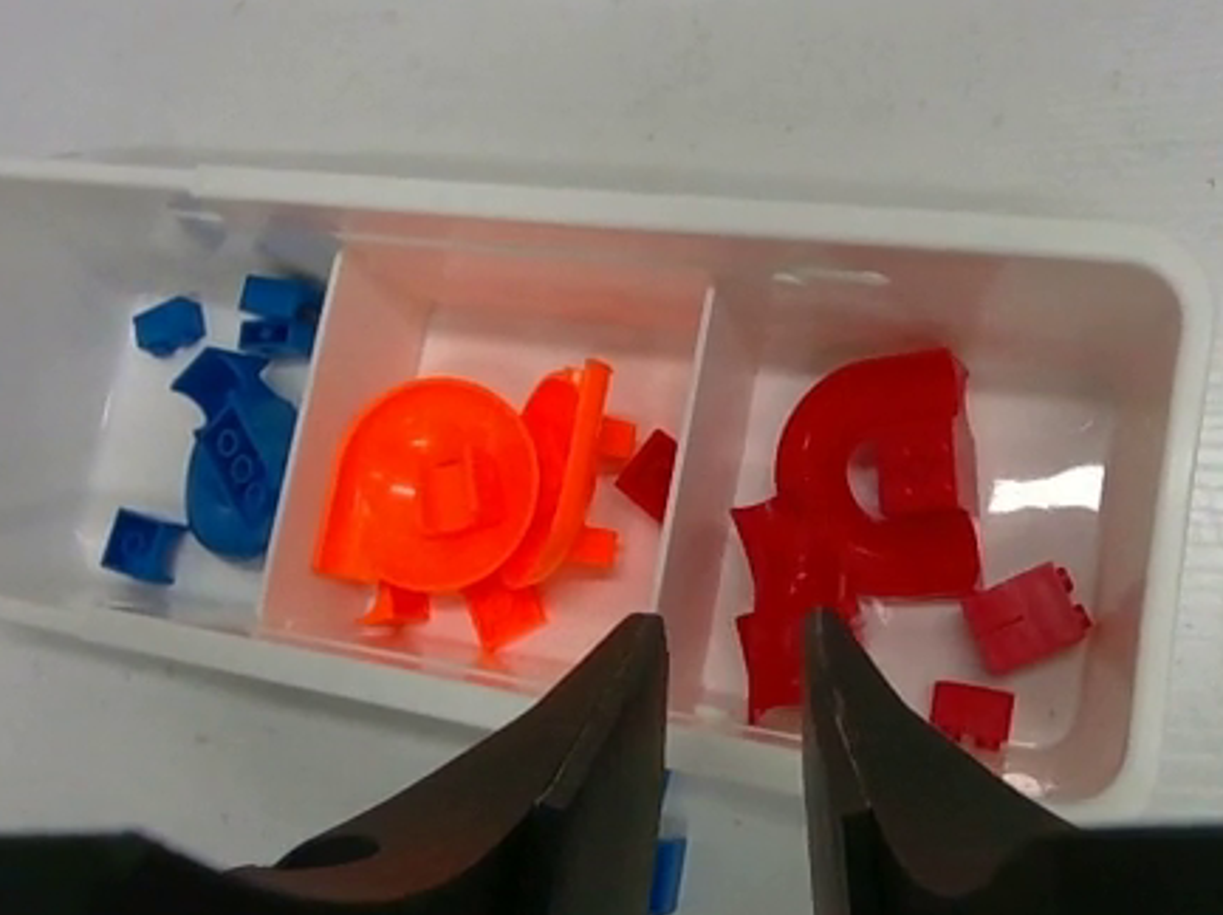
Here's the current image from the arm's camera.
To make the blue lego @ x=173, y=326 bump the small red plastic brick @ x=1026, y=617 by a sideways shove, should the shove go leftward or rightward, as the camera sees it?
rightward

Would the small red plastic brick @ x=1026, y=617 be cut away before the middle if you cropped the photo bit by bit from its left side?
no

